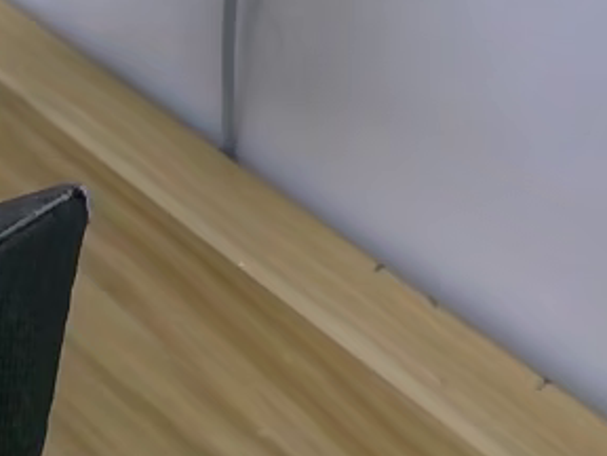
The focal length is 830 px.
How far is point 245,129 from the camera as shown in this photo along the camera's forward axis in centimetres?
49.8

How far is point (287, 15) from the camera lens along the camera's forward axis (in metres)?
0.417

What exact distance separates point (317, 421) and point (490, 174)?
137mm

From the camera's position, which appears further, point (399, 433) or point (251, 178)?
point (251, 178)

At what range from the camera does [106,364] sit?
393 mm

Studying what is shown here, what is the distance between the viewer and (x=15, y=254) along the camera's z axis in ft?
0.271

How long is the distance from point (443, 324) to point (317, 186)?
109 mm

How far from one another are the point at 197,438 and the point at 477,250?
16.3 cm

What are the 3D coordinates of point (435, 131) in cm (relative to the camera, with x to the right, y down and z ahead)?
(6.3, -4.6, 39.5)

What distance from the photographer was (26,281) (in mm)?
86

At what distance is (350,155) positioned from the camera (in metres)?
0.447

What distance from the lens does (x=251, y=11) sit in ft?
1.427

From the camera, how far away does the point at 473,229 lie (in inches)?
16.35

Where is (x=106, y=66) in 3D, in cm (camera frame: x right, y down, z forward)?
(-13.6, -11.1, 56.4)

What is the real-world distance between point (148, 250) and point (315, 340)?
0.102 m

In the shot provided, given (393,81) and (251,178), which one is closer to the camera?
(393,81)

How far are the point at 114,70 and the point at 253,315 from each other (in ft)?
0.760

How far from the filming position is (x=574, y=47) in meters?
0.318

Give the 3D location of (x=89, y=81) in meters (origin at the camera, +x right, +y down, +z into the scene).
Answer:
(-0.141, -0.097, 0.540)

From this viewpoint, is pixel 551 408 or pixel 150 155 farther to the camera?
pixel 150 155

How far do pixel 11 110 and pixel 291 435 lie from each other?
27.8 centimetres
